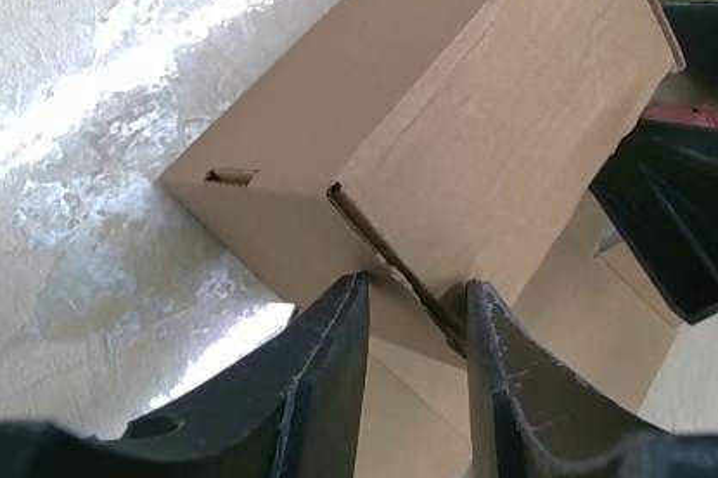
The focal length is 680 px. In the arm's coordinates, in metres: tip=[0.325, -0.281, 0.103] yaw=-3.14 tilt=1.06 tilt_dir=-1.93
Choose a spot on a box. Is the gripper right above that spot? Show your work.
Box: at (419, 148)
Going straight down, the gripper lands at: (415, 290)
Error right in the picture ≈ -0.007 m
Error up in the picture ≈ 0.029 m
Picture right, in the arm's axes = (cos(yaw), sin(yaw)) = (cos(-3.14), sin(-3.14)) = (-1.000, -0.002)
Picture up, in the arm's axes = (-sin(yaw), cos(yaw)) = (0.002, -1.000)
Move = error right × picture right + error up × picture up = -0.007 × (-1.000, -0.002) + 0.029 × (0.002, -1.000) = (0.007, -0.029) m
Goal = tip + move = (0.325, -0.281) + (0.007, -0.029) = (0.332, -0.310) m
Distance to move = √(0.007² + (-0.029)²) = 0.030 m
Lined up (within 0.02 m)? 0.030 ≥ 0.02, so no
